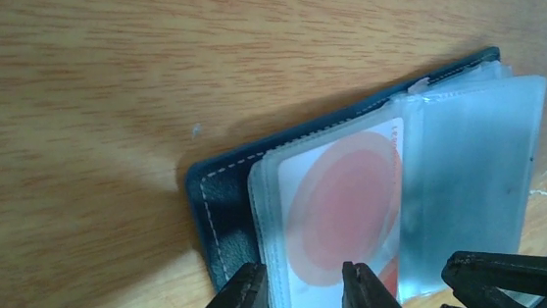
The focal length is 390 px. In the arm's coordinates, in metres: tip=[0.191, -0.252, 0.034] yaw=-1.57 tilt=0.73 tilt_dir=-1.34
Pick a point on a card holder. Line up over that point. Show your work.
Card holder: pixel (218, 190)
Going straight down, the gripper lands at: (264, 254)
Error right in the picture: about -0.010 m
Error up in the picture: about 0.020 m
Picture right, in the arm's axes = (cos(yaw), sin(yaw)) = (cos(-1.57), sin(-1.57)) = (0.001, -1.000)
Picture up, in the arm's axes = (-sin(yaw), cos(yaw)) = (1.000, 0.001)
Move = error right * picture right + error up * picture up = -0.010 * (0.001, -1.000) + 0.020 * (1.000, 0.001) = (0.020, 0.010) m
Target = tip + move = (0.191, -0.252) + (0.020, 0.010) = (0.211, -0.242) m
Distance to move = sqrt(0.020^2 + 0.010^2) = 0.022 m
Already lined up (within 0.02 m)? 0.022 >= 0.02, so no
